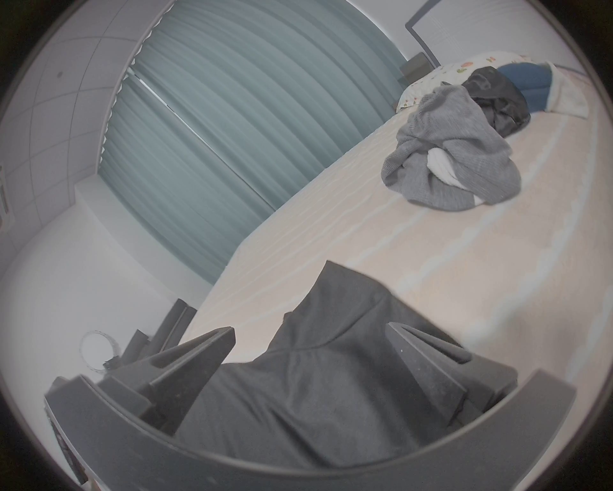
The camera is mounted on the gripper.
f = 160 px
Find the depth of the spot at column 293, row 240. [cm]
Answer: 47.5 cm
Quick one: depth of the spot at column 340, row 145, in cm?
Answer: 116.6 cm
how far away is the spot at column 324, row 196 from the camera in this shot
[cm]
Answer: 57.8 cm
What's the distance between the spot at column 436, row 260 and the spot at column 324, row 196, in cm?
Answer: 48.3 cm
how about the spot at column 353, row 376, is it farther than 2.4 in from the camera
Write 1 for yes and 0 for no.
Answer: 1
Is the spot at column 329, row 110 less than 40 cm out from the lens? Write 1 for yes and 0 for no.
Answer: 0
